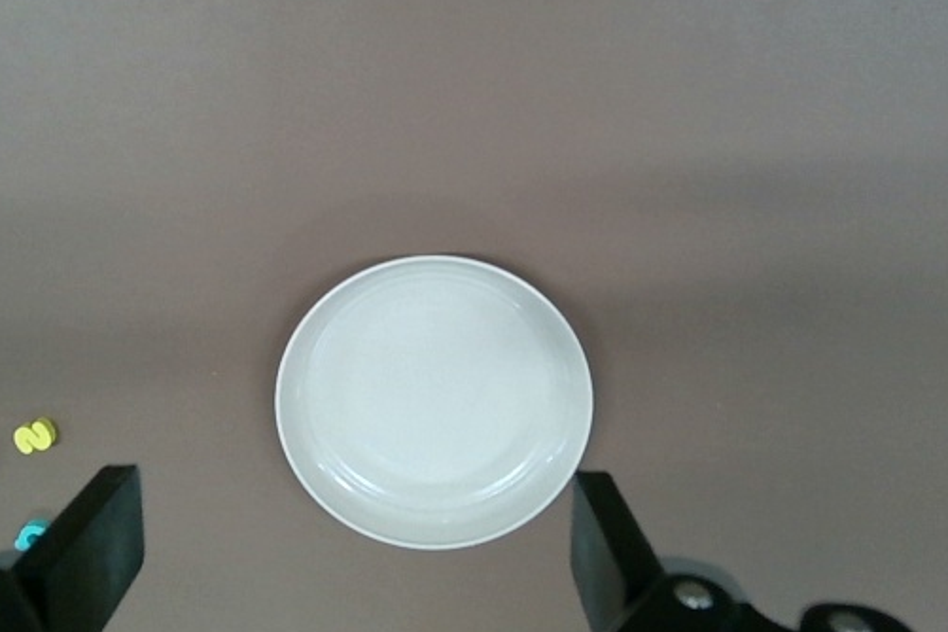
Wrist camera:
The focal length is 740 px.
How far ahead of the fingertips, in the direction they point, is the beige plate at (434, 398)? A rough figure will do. roughly 12 inches
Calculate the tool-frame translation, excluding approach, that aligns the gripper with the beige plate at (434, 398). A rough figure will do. right by 1 inch, down by 4 inches
